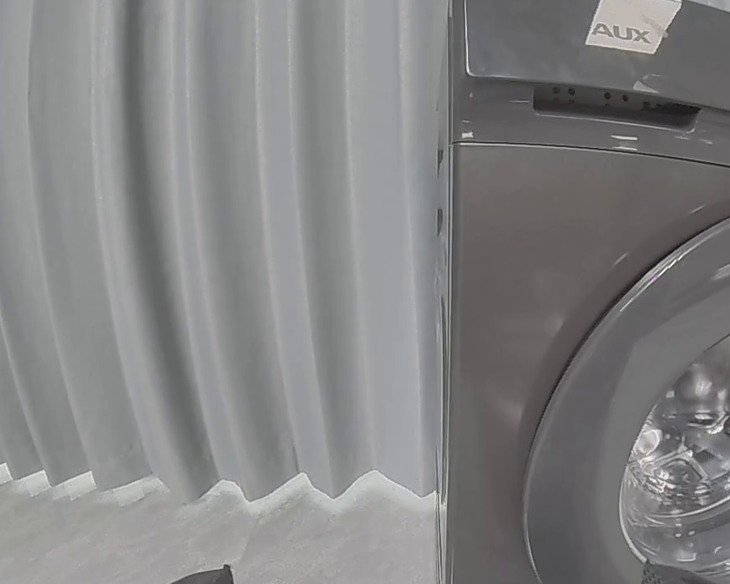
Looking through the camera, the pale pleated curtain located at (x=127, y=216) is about 0.82 m away.
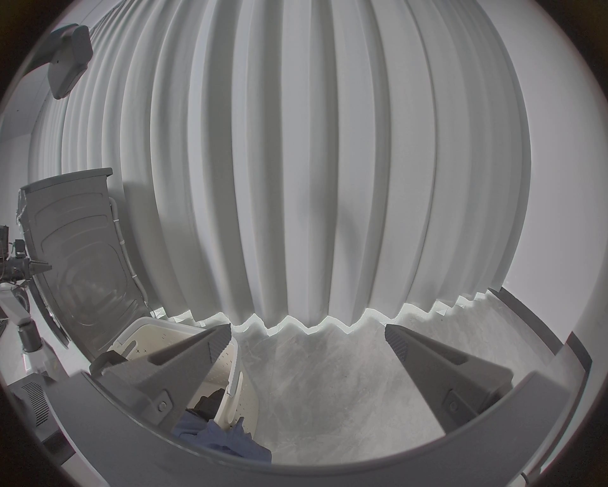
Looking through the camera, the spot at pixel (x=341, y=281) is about 0.70 m away.
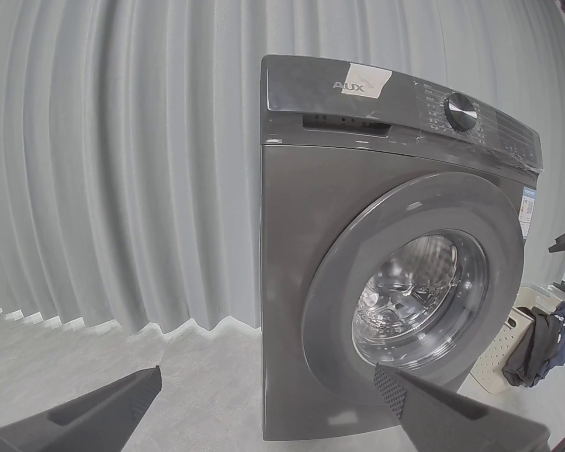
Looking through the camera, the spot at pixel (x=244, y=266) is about 0.87 m away.
